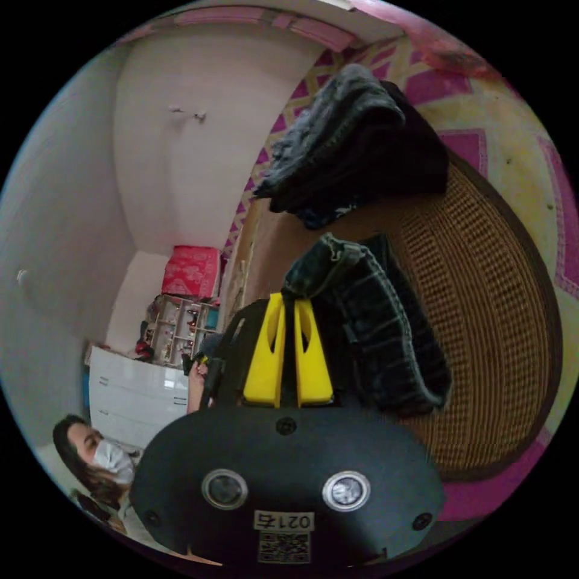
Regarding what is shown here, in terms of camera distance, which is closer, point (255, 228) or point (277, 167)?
point (277, 167)

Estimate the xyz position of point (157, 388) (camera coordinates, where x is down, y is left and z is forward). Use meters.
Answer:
(1.433, 2.066, 1.931)

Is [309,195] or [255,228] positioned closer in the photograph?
[309,195]

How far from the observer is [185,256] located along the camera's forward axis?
274.3cm

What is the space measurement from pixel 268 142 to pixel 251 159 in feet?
0.961

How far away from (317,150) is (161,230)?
11.031 ft

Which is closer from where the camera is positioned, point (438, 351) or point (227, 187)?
point (438, 351)

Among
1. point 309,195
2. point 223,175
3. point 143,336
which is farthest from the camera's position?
point 143,336

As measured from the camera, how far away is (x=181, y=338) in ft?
8.702

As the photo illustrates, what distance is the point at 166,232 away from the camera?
246.6 cm

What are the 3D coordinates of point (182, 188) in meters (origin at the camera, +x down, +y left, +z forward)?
(-1.408, 1.454, 1.765)

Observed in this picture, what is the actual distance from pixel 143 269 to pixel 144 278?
7.92 inches

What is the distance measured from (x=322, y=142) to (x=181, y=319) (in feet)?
11.136

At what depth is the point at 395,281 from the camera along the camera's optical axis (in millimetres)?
195

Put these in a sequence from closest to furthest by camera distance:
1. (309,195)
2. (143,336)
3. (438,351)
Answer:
1. (438,351)
2. (309,195)
3. (143,336)

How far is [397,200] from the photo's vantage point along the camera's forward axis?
0.686 feet

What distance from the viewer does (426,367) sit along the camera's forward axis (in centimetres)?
13.7

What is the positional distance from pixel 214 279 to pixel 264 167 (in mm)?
1997

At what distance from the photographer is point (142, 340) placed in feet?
7.525

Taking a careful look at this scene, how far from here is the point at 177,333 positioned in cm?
267.3

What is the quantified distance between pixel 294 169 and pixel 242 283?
32.79 inches

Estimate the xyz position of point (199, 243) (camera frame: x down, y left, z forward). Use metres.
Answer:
(-0.916, 1.647, 2.768)

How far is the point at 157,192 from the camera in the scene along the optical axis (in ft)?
5.729
